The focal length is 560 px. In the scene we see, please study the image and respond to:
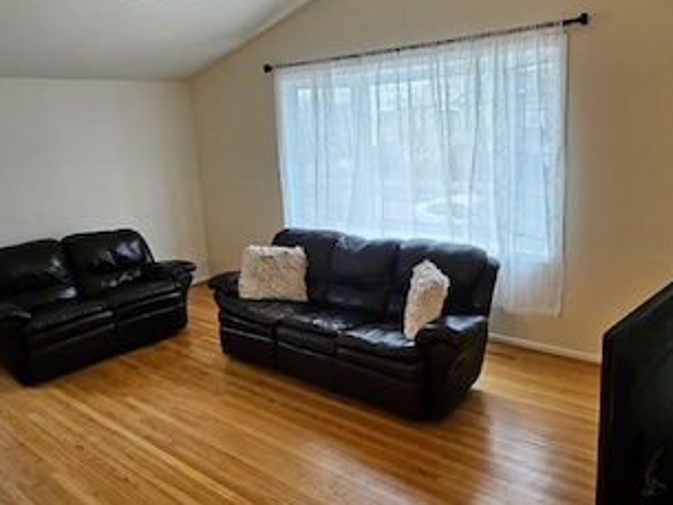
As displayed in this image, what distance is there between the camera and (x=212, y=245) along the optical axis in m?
6.16

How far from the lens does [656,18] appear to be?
120 inches

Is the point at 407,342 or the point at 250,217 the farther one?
the point at 250,217

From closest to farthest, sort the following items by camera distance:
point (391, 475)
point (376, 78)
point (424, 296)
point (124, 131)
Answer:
point (391, 475) < point (424, 296) < point (376, 78) < point (124, 131)

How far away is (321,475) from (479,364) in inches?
47.5

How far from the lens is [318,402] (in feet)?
11.2

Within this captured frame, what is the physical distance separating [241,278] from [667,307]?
11.6 ft

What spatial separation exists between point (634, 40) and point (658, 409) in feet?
9.75

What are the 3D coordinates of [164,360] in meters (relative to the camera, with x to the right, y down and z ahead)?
(-1.26, 0.79, 4.19)

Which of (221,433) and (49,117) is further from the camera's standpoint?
(49,117)

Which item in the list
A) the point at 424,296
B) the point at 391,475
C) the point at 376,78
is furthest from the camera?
the point at 376,78

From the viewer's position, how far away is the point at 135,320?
4.34m

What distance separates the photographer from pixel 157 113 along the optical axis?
557 cm

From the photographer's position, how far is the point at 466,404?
10.8 feet

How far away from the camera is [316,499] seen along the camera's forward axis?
2.54 meters

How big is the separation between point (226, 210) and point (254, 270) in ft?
6.28

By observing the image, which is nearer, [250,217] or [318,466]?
[318,466]

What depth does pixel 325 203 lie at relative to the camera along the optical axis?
478 centimetres

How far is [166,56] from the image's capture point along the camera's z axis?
4.95 m

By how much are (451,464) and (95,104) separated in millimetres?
4318

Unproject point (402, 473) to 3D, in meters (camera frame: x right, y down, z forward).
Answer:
(0.31, 1.04, 2.68)

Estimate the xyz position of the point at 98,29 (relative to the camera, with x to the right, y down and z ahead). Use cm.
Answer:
(-173, -162, 410)

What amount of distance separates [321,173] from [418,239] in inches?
48.8
